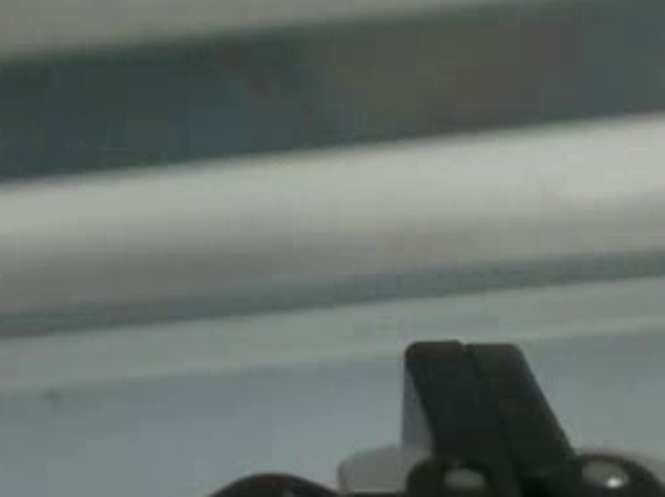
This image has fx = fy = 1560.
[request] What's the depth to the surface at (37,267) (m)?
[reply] 0.226 metres.
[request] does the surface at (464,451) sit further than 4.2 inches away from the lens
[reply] Yep.
